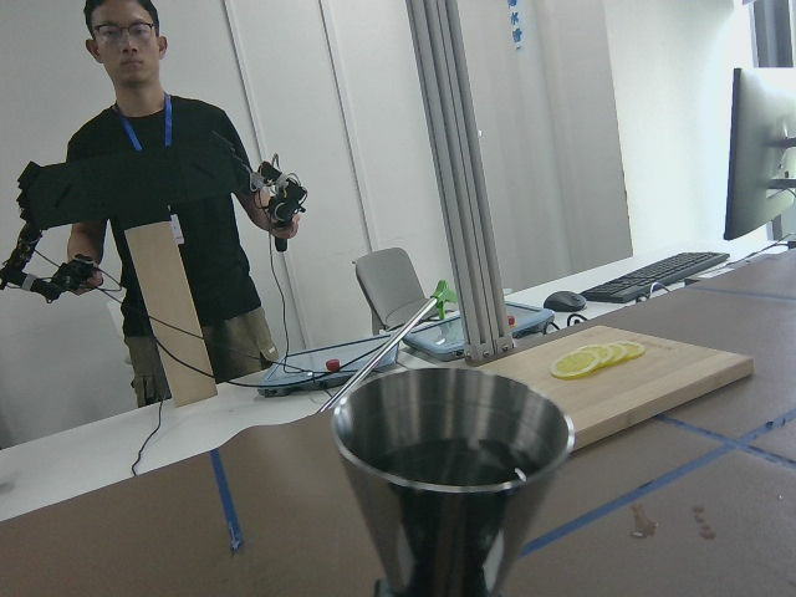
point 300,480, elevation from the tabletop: 0 centimeters
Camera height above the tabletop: 27 centimeters
